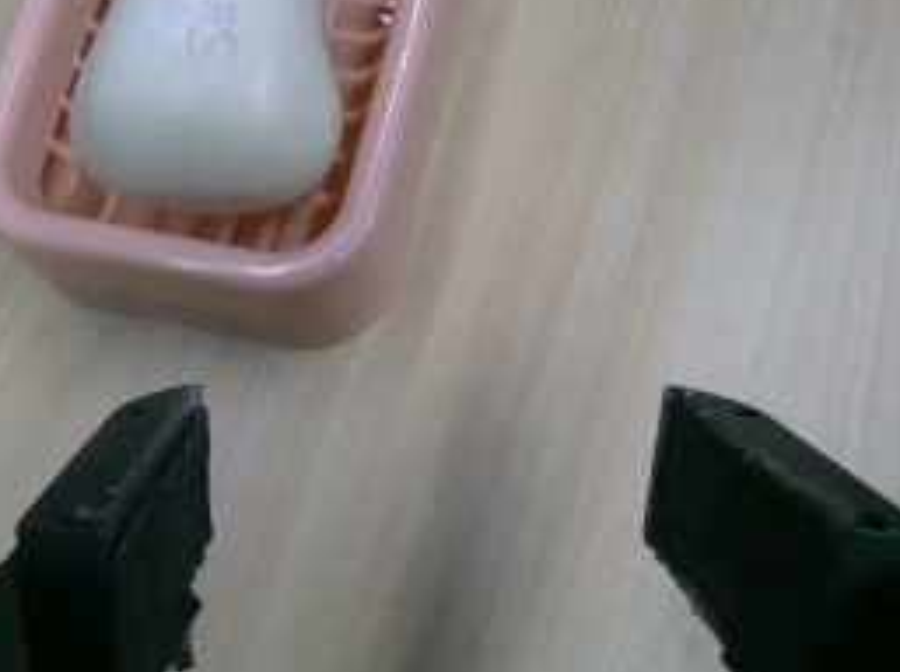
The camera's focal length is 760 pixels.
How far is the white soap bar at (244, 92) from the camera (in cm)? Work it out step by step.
Physical size ≈ 4.8 cm
Edges: (75, 92), (337, 92)
Apparent size = 337 - 75 = 262 px
Distance from the camera = focal length × physical size / apparent size = 760 × 4.8 / 262 = 13.9 cm
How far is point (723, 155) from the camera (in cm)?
17.0
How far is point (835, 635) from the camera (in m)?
0.070
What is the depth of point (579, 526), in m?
0.155
